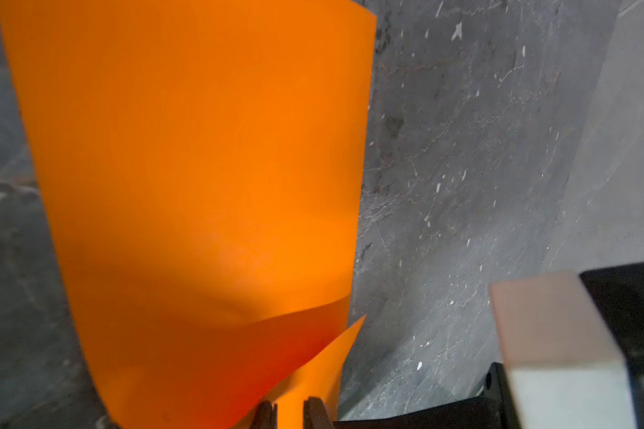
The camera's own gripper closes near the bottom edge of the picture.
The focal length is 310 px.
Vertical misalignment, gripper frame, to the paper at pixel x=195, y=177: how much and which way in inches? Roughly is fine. 3 inches up.
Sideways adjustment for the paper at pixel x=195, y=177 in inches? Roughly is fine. 1 inch left.
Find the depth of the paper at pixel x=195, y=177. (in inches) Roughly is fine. About 3 inches.
